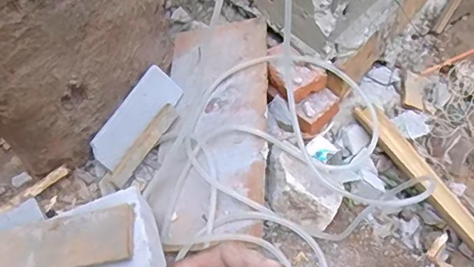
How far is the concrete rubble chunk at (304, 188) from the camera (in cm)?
74.8
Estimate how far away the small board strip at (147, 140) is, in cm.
79.6
